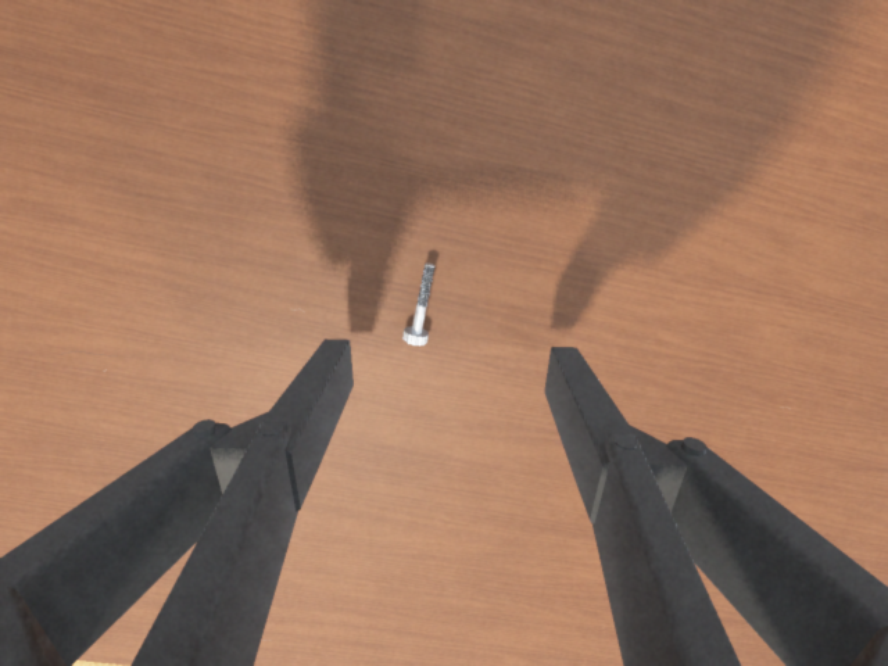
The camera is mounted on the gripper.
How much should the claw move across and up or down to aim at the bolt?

Left 1.3 cm / up 0.7 cm

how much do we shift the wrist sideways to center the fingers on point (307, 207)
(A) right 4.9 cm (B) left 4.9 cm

B

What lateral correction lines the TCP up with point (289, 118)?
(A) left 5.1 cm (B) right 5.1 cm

A

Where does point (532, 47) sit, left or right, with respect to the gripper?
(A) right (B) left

A

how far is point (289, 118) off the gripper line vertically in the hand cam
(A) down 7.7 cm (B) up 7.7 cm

B

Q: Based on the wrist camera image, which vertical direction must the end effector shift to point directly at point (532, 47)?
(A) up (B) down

A

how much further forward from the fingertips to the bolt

1.5 cm

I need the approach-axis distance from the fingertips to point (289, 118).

2.1 cm

